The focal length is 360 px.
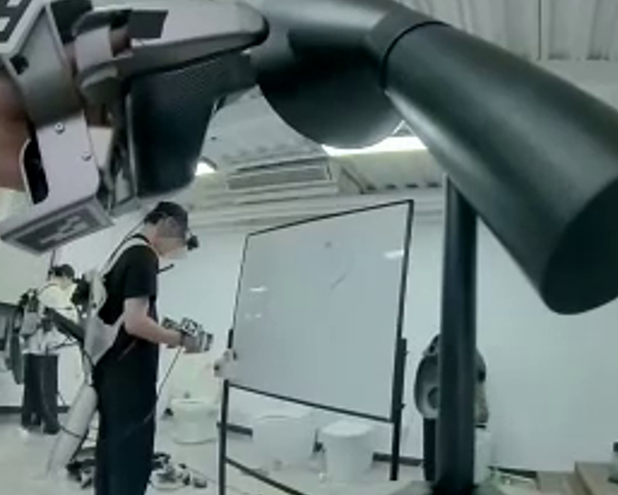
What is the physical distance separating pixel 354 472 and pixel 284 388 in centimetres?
179.6

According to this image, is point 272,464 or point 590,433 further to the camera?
point 272,464

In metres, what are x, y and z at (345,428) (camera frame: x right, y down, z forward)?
(0.248, 1.643, 3.108)

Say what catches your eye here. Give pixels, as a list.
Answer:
- stem (455, 412)

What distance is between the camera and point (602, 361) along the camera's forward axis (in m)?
2.411

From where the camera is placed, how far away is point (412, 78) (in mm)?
125

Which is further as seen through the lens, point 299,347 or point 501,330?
point 501,330

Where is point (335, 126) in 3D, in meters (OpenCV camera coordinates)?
(0.015, -0.079, 0.242)

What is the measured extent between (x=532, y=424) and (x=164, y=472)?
334.1 centimetres

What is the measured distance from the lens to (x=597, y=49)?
1623 millimetres

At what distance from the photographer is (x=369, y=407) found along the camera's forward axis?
4.420 ft

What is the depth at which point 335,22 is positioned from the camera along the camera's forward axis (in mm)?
191

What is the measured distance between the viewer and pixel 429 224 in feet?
11.594

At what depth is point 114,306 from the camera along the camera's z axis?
1.599 meters

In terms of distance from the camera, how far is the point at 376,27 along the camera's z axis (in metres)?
0.162

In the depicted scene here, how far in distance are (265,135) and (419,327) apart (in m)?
2.332

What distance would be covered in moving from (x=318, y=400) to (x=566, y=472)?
2575 millimetres

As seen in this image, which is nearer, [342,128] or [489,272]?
[342,128]
